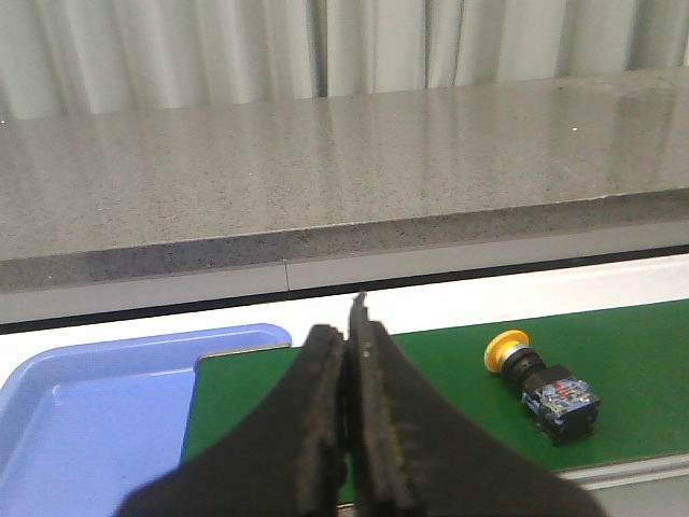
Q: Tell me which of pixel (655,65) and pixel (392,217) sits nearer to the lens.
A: pixel (392,217)
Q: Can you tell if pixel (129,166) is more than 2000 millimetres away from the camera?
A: No.
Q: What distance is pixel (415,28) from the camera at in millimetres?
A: 1155
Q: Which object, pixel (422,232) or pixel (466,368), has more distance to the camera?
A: pixel (422,232)
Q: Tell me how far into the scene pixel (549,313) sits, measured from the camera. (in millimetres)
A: 586
